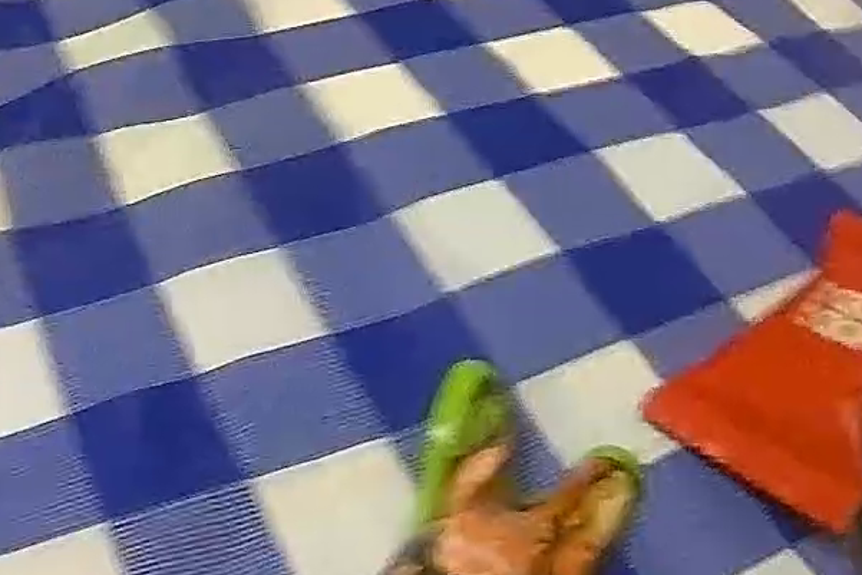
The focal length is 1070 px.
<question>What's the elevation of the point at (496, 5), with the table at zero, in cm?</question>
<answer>0.0</answer>
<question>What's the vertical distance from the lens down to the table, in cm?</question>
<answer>15.8</answer>
